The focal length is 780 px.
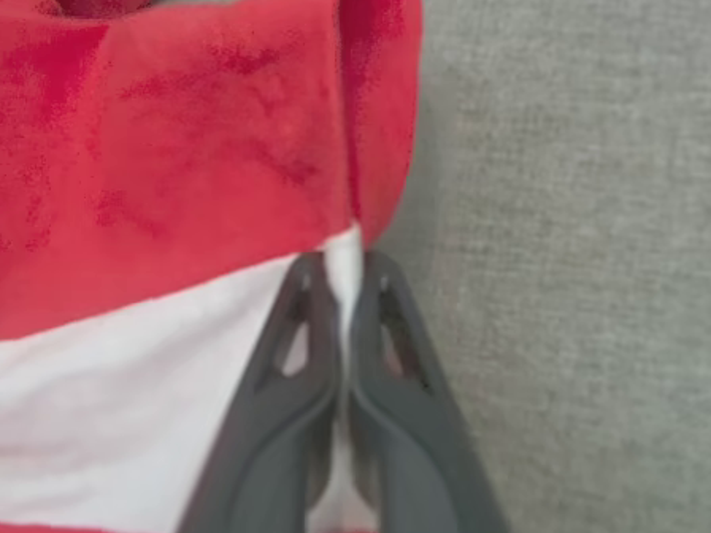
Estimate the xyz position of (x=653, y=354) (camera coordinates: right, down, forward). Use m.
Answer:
(0.046, 0.013, 0.120)

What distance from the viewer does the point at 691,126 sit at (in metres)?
0.135

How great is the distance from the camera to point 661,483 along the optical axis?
0.113 meters

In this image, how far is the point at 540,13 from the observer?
0.503 feet

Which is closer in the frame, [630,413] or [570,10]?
[630,413]

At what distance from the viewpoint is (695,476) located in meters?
0.112

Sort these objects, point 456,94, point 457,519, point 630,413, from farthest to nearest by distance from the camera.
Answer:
point 456,94
point 630,413
point 457,519

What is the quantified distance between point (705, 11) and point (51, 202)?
0.122 meters

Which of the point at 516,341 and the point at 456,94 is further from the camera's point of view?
the point at 456,94

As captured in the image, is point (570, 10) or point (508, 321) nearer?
point (508, 321)

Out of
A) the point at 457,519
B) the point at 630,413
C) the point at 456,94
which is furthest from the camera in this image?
the point at 456,94

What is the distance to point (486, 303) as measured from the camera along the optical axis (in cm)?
13.0

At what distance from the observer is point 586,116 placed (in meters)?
0.140

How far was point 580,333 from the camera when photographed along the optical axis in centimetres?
12.4

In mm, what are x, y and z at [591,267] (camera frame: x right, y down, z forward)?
(39, 0, 128)

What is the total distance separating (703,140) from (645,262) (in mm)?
26

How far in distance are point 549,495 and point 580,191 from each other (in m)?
0.051

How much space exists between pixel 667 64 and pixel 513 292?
53 mm

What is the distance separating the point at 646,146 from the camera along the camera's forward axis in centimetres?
13.5

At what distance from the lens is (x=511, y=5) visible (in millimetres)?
156

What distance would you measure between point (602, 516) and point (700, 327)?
0.107 ft

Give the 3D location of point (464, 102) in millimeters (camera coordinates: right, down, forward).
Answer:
(21, -32, 148)
